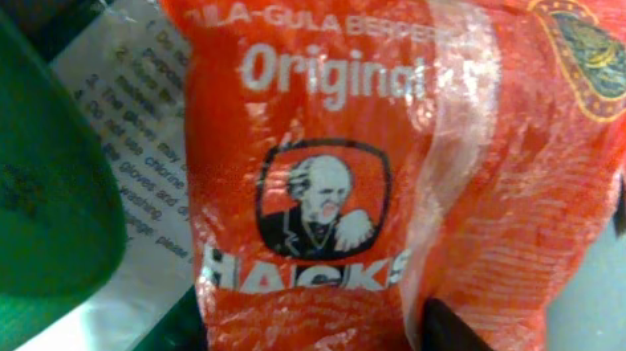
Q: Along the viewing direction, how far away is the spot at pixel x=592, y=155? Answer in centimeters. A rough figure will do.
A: 8 centimeters
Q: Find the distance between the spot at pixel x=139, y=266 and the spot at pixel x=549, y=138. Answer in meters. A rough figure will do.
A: 0.08 meters
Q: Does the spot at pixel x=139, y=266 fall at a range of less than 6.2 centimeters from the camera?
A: No
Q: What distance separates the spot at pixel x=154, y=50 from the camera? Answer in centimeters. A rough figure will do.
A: 8 centimeters
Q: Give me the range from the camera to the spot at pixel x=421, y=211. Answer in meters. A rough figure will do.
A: 0.07 meters
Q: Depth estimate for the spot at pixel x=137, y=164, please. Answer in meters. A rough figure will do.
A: 0.08 meters
